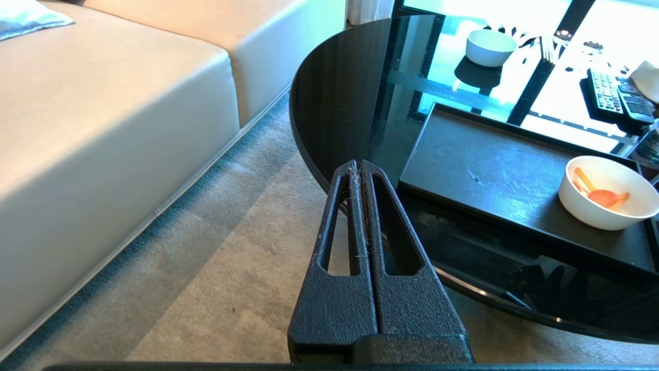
### Depth estimate for the dish located at (607, 211), please.
Somewhere near 44.5 cm.

### What is the depth value of the tray located at (489, 170)?
Somewhere near 55.4 cm.

### What is the distance between the camera and pixel (626, 185)?
Around 50.4 cm.

